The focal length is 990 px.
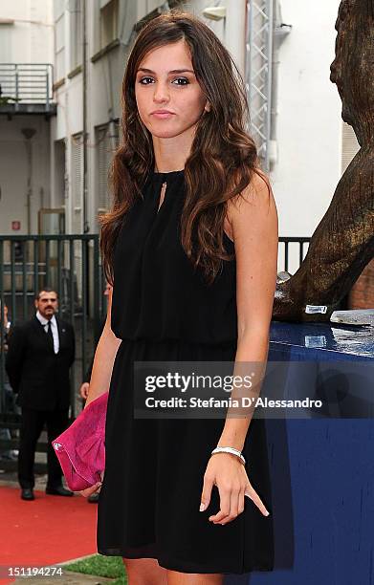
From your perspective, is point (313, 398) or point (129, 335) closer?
point (129, 335)

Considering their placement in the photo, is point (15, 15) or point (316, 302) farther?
point (15, 15)

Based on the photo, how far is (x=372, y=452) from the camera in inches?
97.5

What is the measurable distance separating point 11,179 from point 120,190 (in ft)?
84.5

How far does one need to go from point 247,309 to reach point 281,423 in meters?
0.74

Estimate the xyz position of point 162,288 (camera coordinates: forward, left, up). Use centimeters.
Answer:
(212, 5, 1)

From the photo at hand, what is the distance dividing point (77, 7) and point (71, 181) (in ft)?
12.5

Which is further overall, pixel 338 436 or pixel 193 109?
pixel 338 436

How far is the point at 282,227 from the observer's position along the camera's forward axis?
1127 cm

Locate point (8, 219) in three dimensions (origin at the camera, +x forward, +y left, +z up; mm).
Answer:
(27344, 4937, 2020)

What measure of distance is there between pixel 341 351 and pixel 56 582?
2.80 m

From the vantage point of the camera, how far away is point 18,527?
634cm

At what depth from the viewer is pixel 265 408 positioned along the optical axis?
2729mm

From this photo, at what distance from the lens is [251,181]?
6.85 feet

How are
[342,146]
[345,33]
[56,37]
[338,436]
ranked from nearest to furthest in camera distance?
[338,436] < [345,33] < [342,146] < [56,37]

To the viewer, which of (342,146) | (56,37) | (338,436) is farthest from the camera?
(56,37)

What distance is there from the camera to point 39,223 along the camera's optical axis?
25641 mm

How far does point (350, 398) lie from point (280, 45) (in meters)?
9.19

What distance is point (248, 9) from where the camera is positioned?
1116 centimetres

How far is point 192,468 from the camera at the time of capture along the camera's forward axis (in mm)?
2082

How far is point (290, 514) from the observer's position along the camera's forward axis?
2688 mm

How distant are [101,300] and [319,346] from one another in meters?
5.17

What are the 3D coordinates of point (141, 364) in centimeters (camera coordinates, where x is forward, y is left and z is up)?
(218, 10, -16)
